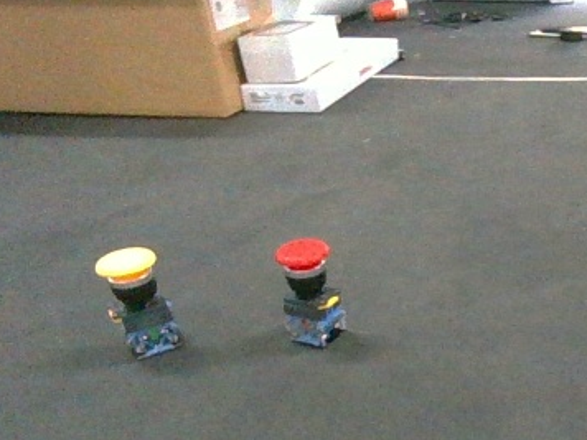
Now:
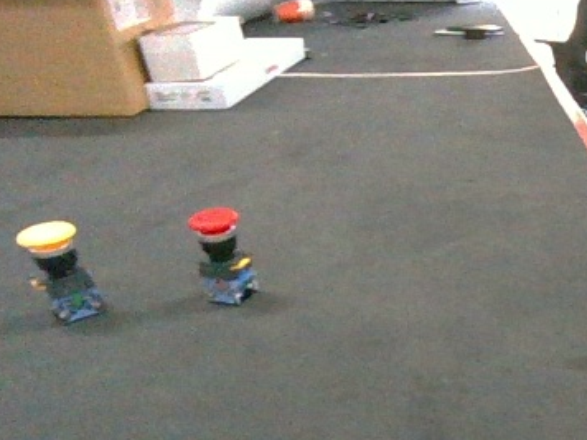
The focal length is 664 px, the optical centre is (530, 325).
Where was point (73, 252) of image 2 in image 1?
[152, 283]
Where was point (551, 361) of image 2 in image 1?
out of view
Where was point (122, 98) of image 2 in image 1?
[218, 99]
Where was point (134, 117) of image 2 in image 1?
[229, 119]
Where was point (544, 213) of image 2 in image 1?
out of view
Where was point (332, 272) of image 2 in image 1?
[427, 312]
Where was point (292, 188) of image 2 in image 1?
[384, 205]
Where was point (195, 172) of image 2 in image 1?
[285, 182]
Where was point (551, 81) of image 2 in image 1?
out of view
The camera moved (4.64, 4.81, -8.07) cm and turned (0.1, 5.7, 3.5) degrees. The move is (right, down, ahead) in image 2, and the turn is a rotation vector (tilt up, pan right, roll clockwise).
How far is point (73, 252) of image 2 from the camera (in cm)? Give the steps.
Same point in image 1: (152, 283)
Lens distortion: small
With the camera's turn undone = (152, 283) rotated by (-0.1, -5.7, -3.5) degrees = (57, 308)
Shift in y = 308 - 252 = 56 px
Pixels from centre = 308 - 325 = -17 px
Depth = (focal length * move down - pixels from centre * move ahead) / shift = (664 * 4.81 - (-17) * (-8.07)) / 56 = (3193.84 - 137.19) / 56 = 3056.65 / 56 = 54.6 cm
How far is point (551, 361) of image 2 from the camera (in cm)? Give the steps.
Same point in image 1: out of view, so can't triangulate
Estimated depth: about 51.3 cm
